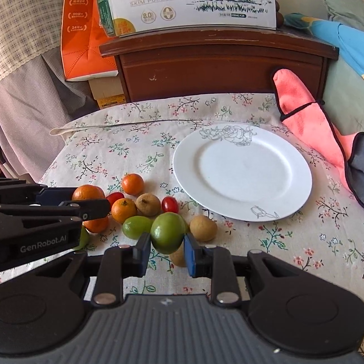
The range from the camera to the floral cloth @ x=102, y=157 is 34.8 cm.
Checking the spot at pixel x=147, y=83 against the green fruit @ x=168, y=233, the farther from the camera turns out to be the spot at pixel x=147, y=83.
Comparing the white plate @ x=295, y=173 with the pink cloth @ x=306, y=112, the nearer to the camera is the white plate.
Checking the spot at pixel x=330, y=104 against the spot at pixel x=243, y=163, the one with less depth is the spot at pixel x=243, y=163.
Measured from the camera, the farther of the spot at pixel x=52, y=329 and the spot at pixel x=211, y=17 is the spot at pixel x=211, y=17.
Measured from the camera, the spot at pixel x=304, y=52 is 30.9 cm away.
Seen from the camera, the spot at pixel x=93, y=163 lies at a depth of 34.1 cm.
